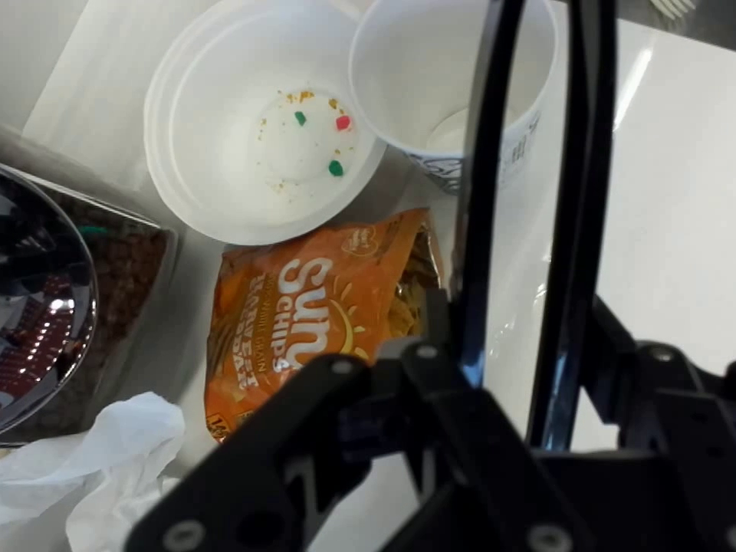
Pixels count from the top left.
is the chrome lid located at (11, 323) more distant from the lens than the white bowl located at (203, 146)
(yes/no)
no
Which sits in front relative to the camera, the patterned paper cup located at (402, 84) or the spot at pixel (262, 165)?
the patterned paper cup located at (402, 84)
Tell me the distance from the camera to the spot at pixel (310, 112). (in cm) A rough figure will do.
38 centimeters
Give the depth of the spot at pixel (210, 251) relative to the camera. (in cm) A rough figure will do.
39 centimeters
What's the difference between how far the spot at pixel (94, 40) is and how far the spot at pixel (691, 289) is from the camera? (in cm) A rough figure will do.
15 centimeters
